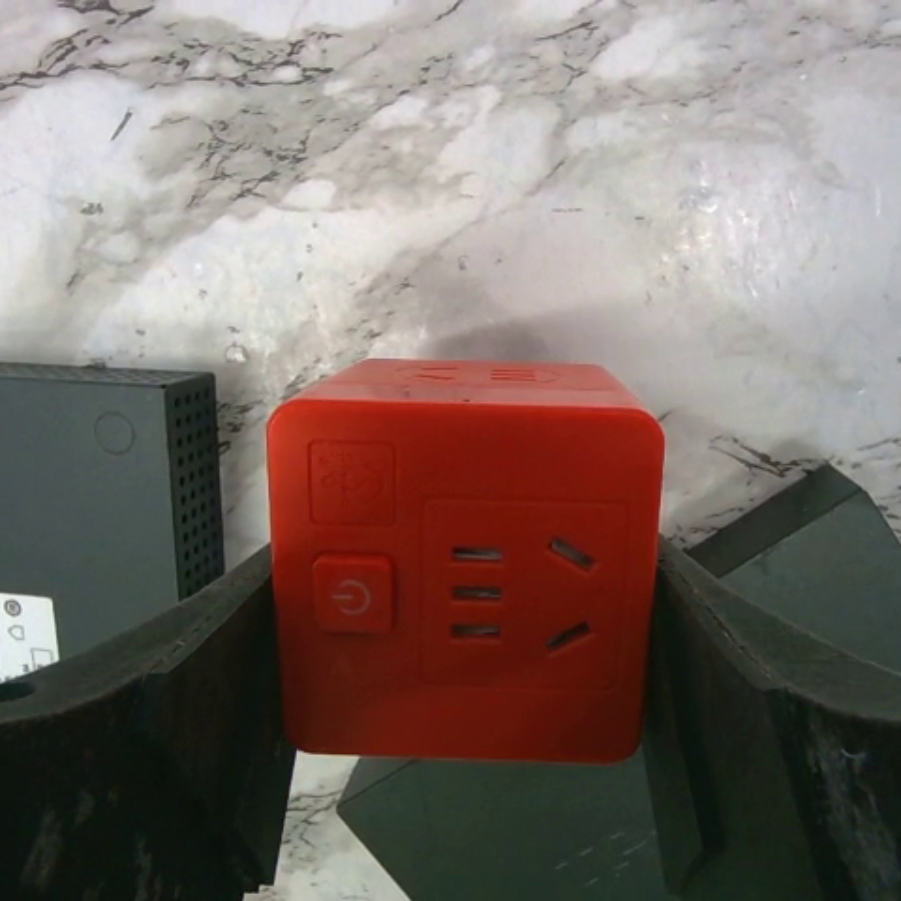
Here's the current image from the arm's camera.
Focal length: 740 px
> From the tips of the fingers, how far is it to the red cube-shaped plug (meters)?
Around 0.043 m.
